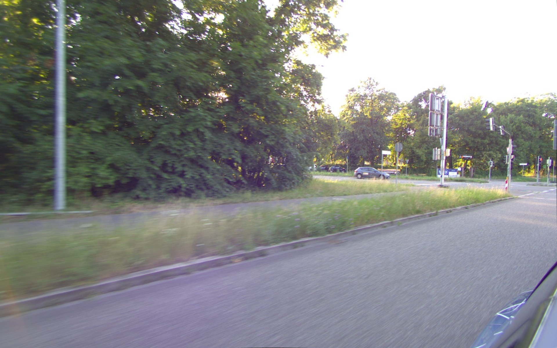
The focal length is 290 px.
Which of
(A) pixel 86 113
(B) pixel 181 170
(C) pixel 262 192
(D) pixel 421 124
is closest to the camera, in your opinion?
(A) pixel 86 113

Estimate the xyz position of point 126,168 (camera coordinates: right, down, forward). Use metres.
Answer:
(-4.78, -0.06, 9.31)

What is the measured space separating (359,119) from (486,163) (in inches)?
1037

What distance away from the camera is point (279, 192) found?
13137mm

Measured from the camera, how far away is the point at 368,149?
53.3 m

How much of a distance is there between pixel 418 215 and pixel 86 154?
34.5 ft

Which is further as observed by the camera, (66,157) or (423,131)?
(423,131)

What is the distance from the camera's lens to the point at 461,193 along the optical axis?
1173 cm

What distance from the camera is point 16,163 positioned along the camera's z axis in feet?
26.6

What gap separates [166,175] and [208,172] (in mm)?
1495

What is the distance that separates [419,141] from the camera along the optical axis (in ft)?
183

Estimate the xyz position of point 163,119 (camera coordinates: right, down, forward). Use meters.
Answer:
(-3.75, -1.67, 9.69)

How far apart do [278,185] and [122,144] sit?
7829 mm

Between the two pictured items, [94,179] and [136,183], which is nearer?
[94,179]

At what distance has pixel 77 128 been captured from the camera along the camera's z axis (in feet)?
28.2

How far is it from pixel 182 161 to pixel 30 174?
3.98m

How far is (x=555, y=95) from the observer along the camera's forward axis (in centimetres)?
6800

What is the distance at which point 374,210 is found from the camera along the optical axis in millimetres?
7960

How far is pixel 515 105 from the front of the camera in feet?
204

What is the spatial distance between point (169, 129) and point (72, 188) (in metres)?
3.18

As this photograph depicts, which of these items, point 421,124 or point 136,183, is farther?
point 421,124

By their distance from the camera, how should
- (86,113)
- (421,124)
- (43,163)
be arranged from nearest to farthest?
(43,163), (86,113), (421,124)

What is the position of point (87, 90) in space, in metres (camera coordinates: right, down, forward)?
(-5.09, -2.11, 7.84)
